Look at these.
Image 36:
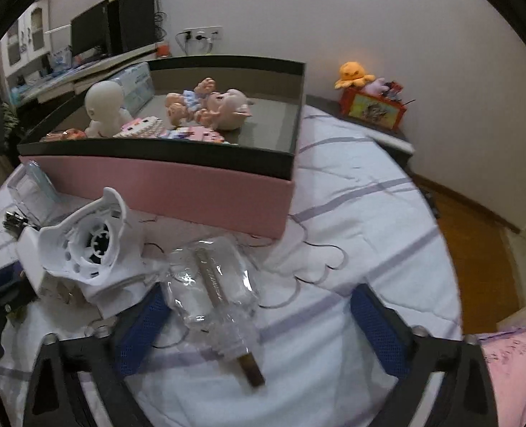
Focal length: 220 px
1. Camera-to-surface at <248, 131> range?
Depth: 7.7in.
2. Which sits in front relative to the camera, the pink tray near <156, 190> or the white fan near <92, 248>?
The white fan is closer.
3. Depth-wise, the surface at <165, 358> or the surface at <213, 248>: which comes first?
The surface at <165, 358> is the nearer one.
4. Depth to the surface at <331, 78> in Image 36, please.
About 39.6in.
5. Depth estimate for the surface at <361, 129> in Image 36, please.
The camera is 35.1in from the surface at <361, 129> in Image 36.
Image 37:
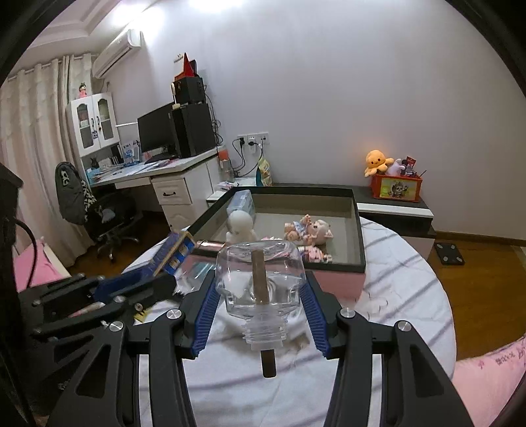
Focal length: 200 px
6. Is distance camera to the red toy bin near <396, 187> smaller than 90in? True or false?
True.
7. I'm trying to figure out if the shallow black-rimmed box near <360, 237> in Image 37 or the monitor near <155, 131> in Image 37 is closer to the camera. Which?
Pretty sure it's the shallow black-rimmed box.
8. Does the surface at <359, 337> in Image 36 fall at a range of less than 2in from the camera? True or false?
False.
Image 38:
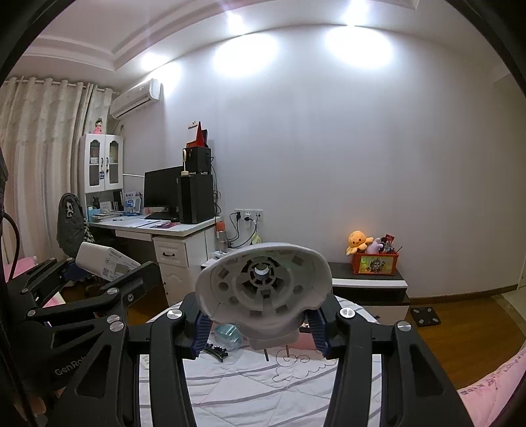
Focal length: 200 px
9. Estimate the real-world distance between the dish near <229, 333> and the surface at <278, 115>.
About 58.8in, straight-line.
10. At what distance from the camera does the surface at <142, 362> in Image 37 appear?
6.6in from the camera.
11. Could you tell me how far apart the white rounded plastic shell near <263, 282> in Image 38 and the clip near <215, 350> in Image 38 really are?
Around 13.0in.
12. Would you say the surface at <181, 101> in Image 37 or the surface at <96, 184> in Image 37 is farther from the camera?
The surface at <96, 184> in Image 37 is the farther one.
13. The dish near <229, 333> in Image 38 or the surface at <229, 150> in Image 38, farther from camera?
I think the surface at <229, 150> in Image 38.
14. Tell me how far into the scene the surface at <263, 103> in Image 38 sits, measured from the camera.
Maybe 54.9in.
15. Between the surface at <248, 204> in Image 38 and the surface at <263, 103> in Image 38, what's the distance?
My estimate is 32.9in.
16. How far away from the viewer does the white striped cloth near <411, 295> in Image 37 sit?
The depth is 7.8in.
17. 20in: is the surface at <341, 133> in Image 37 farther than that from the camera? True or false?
True.
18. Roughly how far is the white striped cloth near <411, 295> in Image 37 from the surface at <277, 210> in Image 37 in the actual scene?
The distance is about 12.4in.
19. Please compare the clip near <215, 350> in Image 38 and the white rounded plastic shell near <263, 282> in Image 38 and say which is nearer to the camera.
The white rounded plastic shell, I think.
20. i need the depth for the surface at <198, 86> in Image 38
Estimated at 60.2in.
